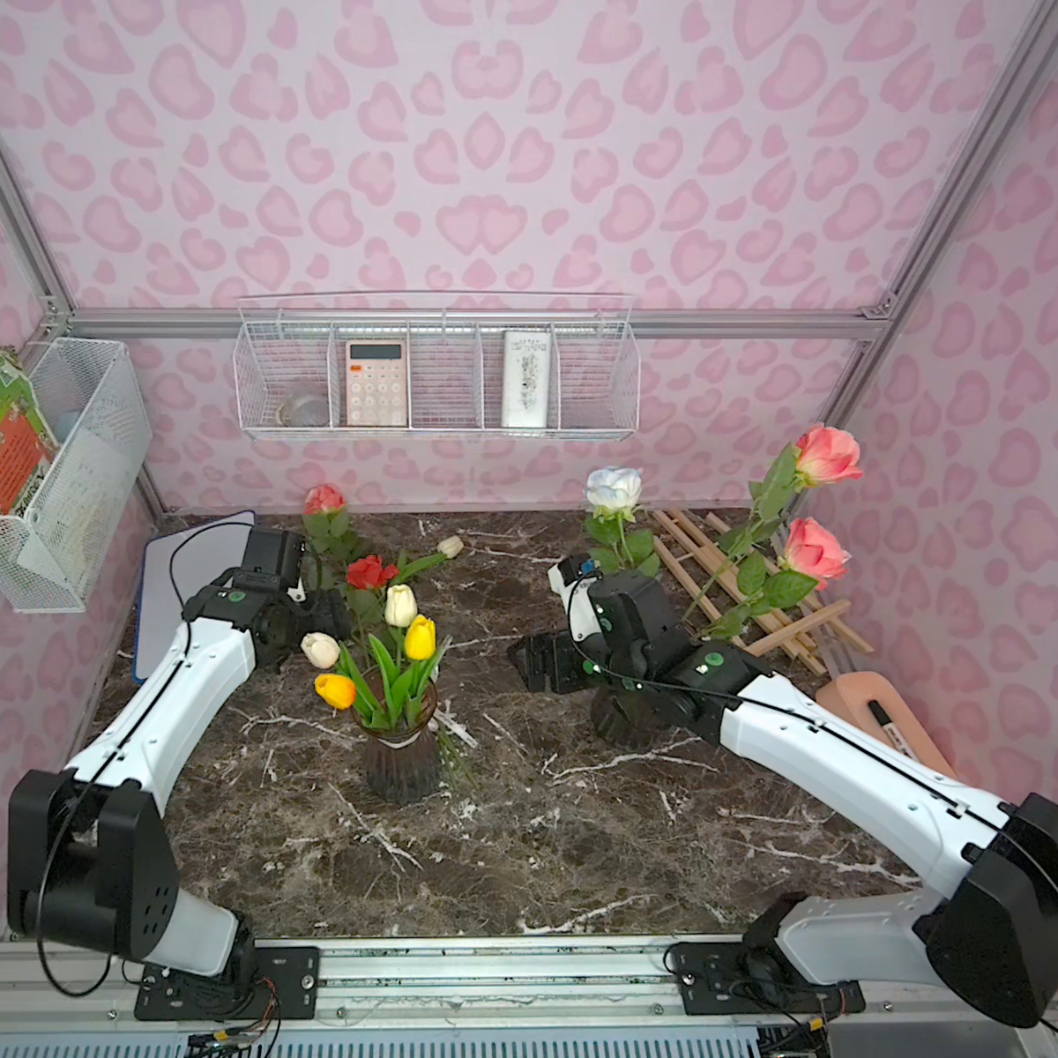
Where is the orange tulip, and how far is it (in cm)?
(339, 691), 64.8 cm
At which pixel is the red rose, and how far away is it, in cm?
(371, 571), 109.3 cm
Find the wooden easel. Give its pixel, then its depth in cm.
(745, 590), 75.0 cm
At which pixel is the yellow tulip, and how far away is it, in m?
(421, 633), 0.677 m
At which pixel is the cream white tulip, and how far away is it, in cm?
(400, 604), 71.6 cm
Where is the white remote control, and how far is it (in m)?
(527, 354), 0.934 m
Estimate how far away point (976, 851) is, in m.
0.42
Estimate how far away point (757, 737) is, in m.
0.53
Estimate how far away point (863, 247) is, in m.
0.91
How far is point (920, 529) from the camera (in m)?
0.95
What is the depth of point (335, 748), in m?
0.94
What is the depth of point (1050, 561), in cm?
75.4
